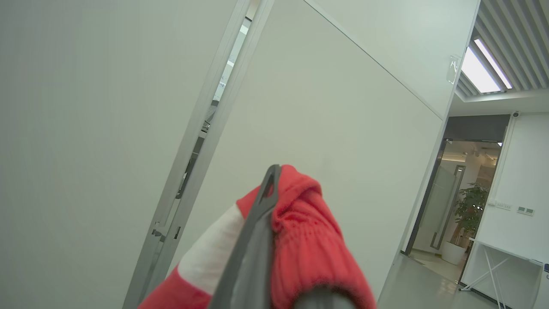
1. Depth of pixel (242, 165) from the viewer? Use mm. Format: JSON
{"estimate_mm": 616}
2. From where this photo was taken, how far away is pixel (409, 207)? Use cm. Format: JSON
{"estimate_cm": 95.1}
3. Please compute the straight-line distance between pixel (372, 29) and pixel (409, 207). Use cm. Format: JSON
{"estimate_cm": 76.9}
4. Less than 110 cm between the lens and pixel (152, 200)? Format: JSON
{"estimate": true}
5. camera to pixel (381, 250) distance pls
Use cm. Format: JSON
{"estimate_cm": 91.3}
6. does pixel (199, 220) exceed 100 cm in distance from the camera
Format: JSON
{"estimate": false}
